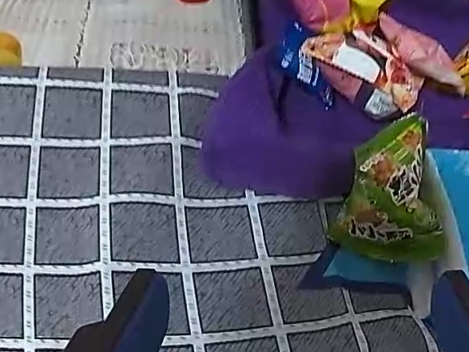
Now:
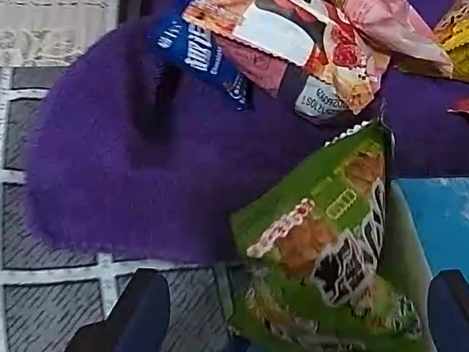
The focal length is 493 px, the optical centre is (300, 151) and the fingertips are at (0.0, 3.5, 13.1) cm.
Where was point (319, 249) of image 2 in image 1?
[391, 172]
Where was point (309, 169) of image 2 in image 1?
[384, 136]
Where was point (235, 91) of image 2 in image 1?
[326, 97]
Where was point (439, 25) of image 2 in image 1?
[458, 57]
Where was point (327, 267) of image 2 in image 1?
[395, 182]
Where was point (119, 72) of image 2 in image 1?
[263, 79]
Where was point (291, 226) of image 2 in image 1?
[378, 159]
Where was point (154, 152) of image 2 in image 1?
[284, 130]
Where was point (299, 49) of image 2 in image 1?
[371, 72]
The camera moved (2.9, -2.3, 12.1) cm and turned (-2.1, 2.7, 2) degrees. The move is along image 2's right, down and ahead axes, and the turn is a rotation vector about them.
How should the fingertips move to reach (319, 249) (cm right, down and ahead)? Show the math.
Same point in image 1: (391, 172)
Lens distortion: small
Corrected for the turn = (391, 172) rotated by (2.1, -2.7, -2) degrees = (367, 151)
Disparity in y = 151 - 249 = -98 px
Pixels from centre = 151 - 151 = 0 px
Depth = (focal length * move down - pixels from centre * move ahead) / disparity = (493 * (-2.3) - 0 * 12.1) / (-98) = (-1133.9 - 0) / (-98) = -1133.9 / (-98) = 11.6 cm
Right of the camera = (x - centre x) * depth / focal length = (319 - 300) * 11.6 / 493 = 0.4 cm
Down from the camera = (y - centre y) * depth / focal length = (249 - 151) * 11.6 / 493 = 2.3 cm
From the fingertips = (right, down, depth) - fingertips = (0.4, 2.3, 11.6) - (0.0, 3.5, 13.1) = (0.4, -1.2, -1.5) cm
Between the fingers? maybe
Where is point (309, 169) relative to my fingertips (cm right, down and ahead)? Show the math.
Same point in image 1: (384, 136)
Lens distortion: small
Corrected for the turn = (384, 136) rotated by (2.1, -2.7, -2) degrees = (360, 116)
Disparity in y = 116 - 169 = -53 px
Pixels from centre = 116 - 151 = -35 px
Depth = (focal length * move down - pixels from centre * move ahead) / disparity = (493 * (-2.3) - (-35) * 12.1) / (-53) = (-1133.9 - (-423.5)) / (-53) = -710.4 / (-53) = 13.4 cm
Right of the camera = (x - centre x) * depth / focal length = (309 - 300) * 13.4 / 493 = 0.2 cm
Down from the camera = (y - centre y) * depth / focal length = (169 - 151) * 13.4 / 493 = 0.5 cm
From the fingertips = (right, down, depth) - fingertips = (0.2, 0.5, 13.4) - (0.0, 3.5, 13.1) = (0.2, -3.0, 0.3) cm
Between the fingers? no
